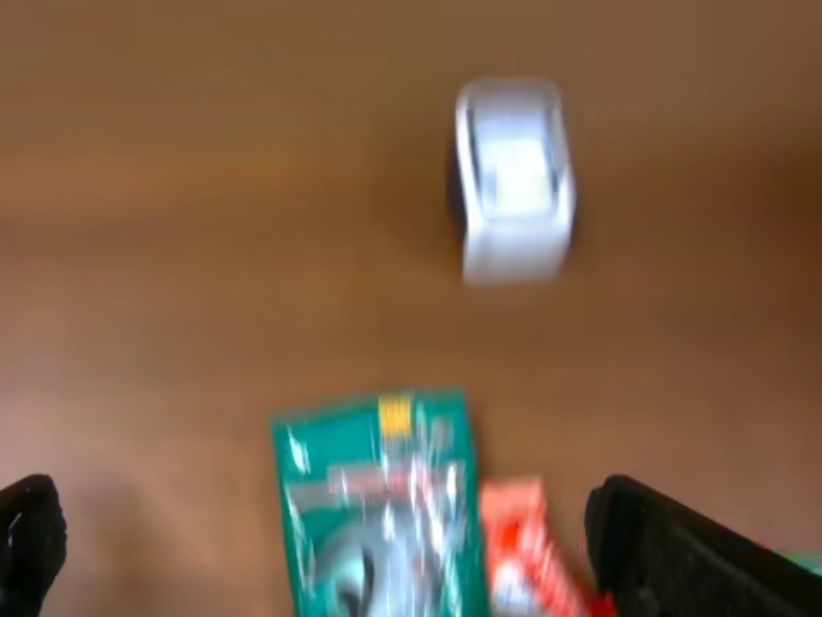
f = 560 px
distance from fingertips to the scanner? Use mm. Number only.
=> 417
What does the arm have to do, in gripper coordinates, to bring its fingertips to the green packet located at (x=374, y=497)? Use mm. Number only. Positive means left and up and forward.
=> [-28, -208, 212]
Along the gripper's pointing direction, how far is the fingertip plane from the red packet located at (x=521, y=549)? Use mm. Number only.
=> 182
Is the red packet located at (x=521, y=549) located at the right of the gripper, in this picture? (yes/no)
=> yes
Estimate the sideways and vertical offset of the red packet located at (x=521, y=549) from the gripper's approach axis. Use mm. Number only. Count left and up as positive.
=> [-122, -223]
